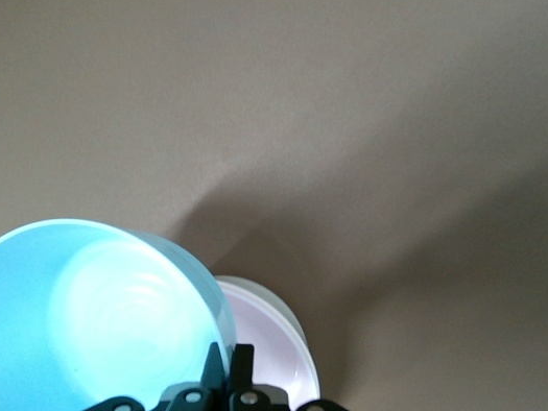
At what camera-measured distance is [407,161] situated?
0.221 metres

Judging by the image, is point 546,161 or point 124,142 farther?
point 124,142

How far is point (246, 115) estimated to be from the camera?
236 millimetres

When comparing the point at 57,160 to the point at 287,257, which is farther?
the point at 57,160

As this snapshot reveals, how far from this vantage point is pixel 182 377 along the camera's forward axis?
194mm

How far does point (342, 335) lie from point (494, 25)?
7.18 inches

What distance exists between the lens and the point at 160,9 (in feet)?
0.787

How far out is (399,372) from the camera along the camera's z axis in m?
0.232

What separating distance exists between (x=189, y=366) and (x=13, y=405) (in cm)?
7.6

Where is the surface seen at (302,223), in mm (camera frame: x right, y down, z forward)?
(16, 11, 236)

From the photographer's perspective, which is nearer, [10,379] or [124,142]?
[10,379]

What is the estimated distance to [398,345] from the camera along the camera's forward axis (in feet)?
0.758

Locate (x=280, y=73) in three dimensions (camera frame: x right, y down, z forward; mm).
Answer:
(3, -74, 230)

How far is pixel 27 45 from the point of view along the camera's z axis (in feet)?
0.852

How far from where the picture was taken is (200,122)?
0.794 ft

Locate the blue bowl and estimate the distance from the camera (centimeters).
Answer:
(71, 334), 19.1 centimeters

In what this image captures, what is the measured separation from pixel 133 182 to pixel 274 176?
0.091 meters

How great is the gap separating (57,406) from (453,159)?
0.761 feet
